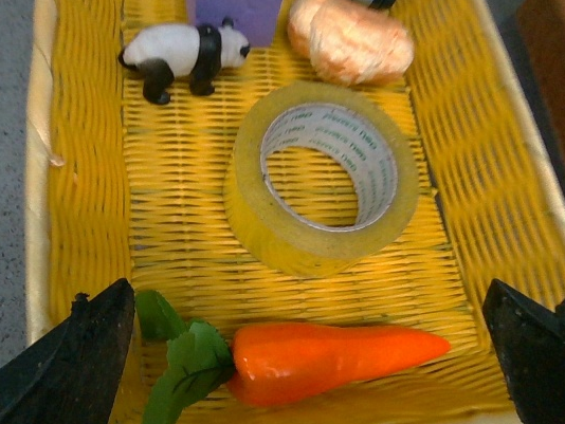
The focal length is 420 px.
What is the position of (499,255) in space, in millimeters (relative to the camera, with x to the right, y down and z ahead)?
(140, 28, 276)

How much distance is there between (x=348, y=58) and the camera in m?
0.286

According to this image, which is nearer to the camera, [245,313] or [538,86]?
[245,313]

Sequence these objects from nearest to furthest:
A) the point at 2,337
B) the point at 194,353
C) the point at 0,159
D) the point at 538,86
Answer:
the point at 194,353
the point at 2,337
the point at 0,159
the point at 538,86

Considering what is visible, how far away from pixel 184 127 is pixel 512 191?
0.711ft

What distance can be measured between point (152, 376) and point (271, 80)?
0.710 feet

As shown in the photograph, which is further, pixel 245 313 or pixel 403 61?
pixel 403 61

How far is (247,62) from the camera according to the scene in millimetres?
315

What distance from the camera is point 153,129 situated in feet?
0.912

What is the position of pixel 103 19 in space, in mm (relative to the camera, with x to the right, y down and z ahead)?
(-119, -128, 276)

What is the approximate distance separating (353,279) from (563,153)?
0.732 feet

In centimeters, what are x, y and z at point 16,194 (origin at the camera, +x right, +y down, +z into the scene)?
(-16.0, -1.1, 24.6)

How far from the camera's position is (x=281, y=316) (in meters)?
0.255

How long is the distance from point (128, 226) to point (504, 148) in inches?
9.54

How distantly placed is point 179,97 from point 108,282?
0.140 meters

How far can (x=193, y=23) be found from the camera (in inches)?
11.22

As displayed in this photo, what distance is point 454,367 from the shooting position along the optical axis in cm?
25.9

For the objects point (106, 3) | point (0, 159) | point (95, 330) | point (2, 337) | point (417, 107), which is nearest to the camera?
point (95, 330)

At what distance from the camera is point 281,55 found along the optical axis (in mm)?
325

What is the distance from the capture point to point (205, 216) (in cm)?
26.6

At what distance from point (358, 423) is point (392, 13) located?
0.324m

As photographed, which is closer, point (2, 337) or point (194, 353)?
point (194, 353)

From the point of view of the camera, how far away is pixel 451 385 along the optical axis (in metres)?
0.242
